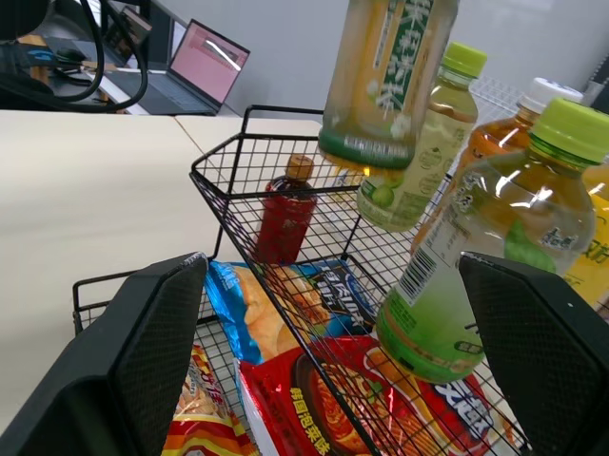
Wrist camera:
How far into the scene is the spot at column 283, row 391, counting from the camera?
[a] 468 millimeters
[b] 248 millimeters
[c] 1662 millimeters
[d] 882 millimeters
b
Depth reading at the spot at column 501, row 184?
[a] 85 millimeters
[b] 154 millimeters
b
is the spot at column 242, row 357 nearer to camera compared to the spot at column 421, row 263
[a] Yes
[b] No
b
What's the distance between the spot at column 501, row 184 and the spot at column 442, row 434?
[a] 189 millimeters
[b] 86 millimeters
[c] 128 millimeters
a
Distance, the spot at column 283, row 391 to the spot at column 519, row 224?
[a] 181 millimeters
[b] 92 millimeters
a
